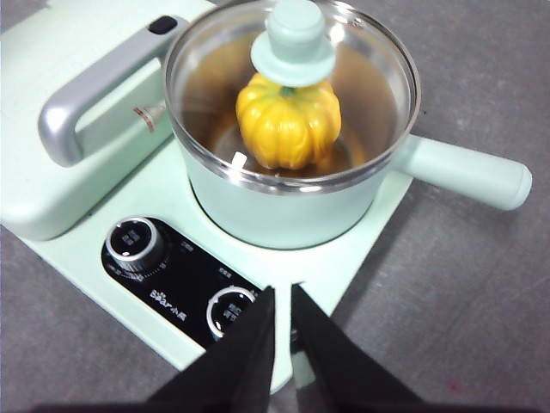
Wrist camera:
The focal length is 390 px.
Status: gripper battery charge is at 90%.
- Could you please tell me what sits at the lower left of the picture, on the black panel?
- It is a round control knob with a silver rim.
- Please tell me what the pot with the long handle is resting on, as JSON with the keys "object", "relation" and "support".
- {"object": "pot", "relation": "on", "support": "pale green cooking appliance"}
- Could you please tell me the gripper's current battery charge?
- The gripper's battery charge is 90%.
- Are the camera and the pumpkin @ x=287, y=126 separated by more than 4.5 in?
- Yes.
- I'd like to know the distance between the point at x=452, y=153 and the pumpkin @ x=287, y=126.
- 4.4 in.
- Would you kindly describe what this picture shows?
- A pale green cooking appliance with black controls stands on a grey surface, holding a lidded pot with a yellow pumpkin visible through the glass, while dark gripper fingers appear at the bottom edge.
